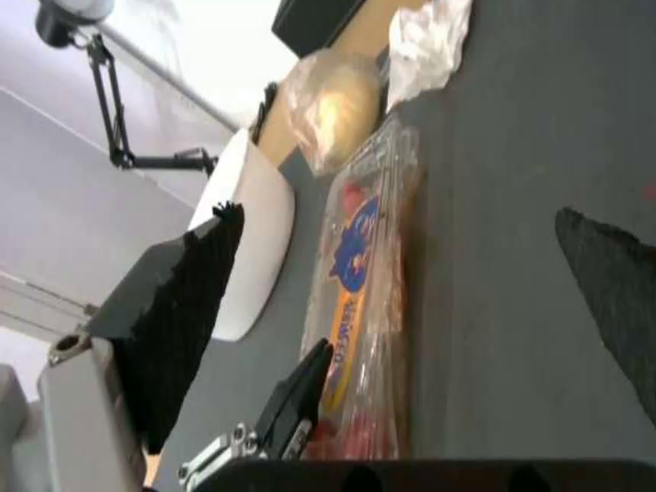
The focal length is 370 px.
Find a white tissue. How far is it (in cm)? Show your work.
Location: (428, 35)
Edge pixels: (390, 46), (461, 48)
Size in the image = sqrt((461 - 390)^2 + (48 - 46)^2) = 71 px
Actual size ≈ 6.5 cm
Distance from the camera = focal length * actual size / size in the image = 370 * 6.5 / 71 = 33.9 cm
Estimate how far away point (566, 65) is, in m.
0.236
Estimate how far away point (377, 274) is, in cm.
25.6
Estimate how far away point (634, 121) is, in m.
0.189
